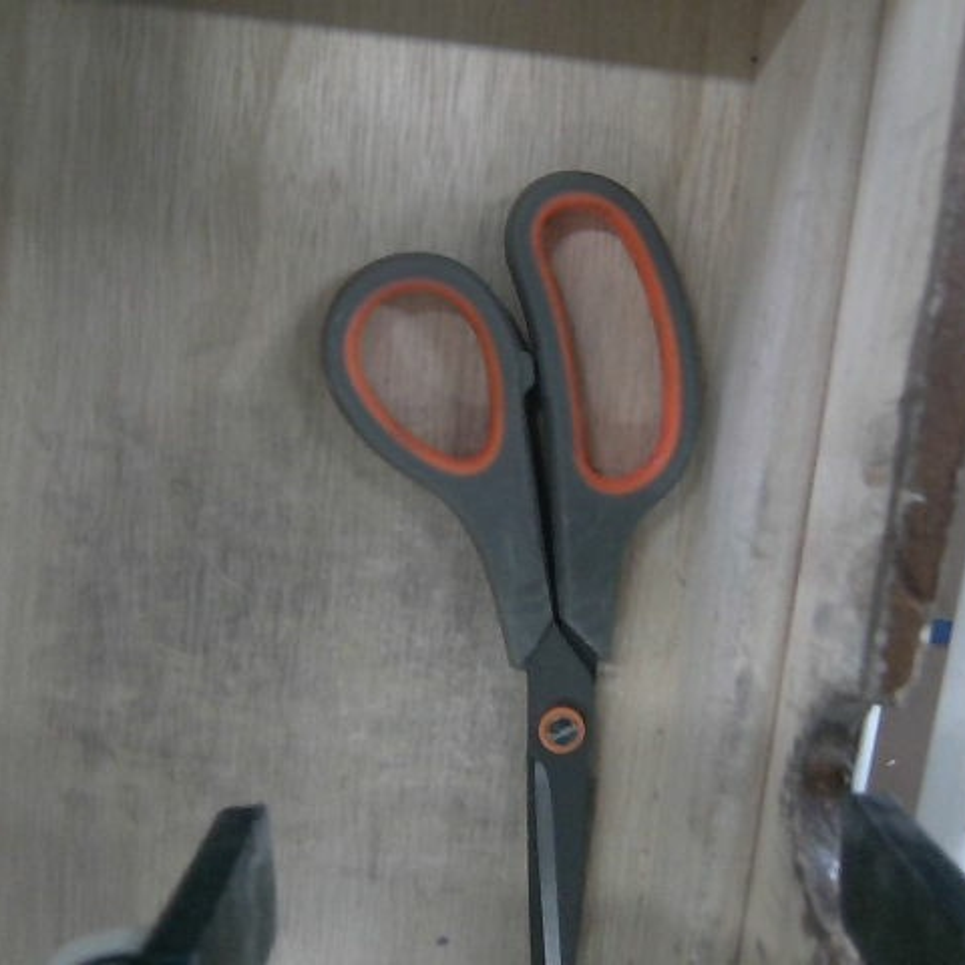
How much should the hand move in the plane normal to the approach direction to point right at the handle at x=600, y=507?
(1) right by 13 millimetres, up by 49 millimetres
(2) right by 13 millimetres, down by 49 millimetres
(1)
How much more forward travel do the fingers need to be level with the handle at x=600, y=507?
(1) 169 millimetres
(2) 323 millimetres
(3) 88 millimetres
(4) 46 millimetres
(4)
